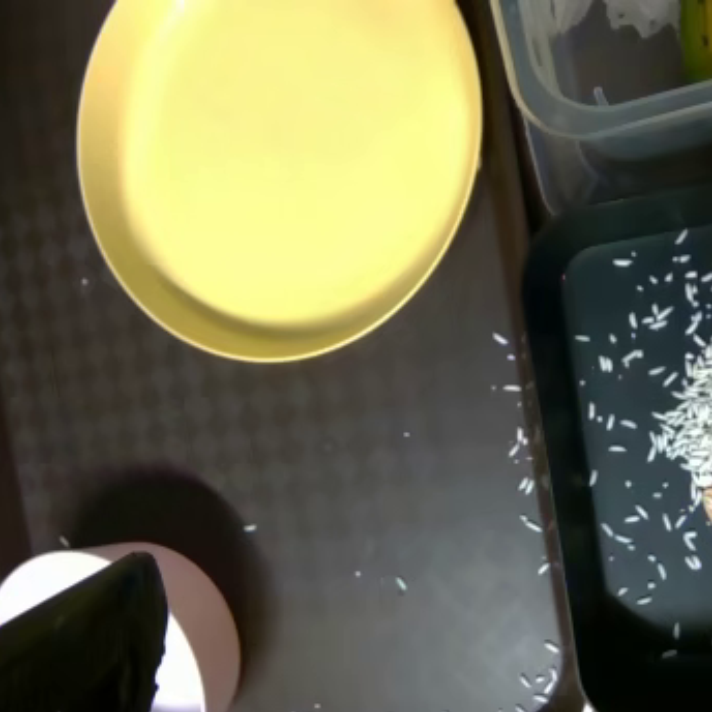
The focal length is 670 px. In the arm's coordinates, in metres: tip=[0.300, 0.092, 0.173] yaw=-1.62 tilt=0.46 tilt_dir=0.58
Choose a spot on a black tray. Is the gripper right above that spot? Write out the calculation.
Black tray: at (667, 696)
Spot straight below the gripper: (571, 432)
Offset right in the picture ~ 0.039 m
Offset up in the picture ~ -0.100 m
Picture right, in the arm's axes = (cos(yaw), sin(yaw)) = (cos(-1.62), sin(-1.62)) = (-0.049, -0.999)
Picture up, in the arm's axes = (-sin(yaw), cos(yaw)) = (0.999, -0.049)
Move = offset right * picture right + offset up * picture up = 0.039 * (-0.049, -0.999) + (-0.100) * (0.999, -0.049) = (-0.102, -0.034) m
Goal = tip + move = (0.300, 0.092) + (-0.102, -0.034) = (0.198, 0.058) m
Length of the move = sqrt((-0.102)**2 + (-0.034)**2) = 0.108 m
Lined up (within 0.02 m)? 0.108 >= 0.02, so no
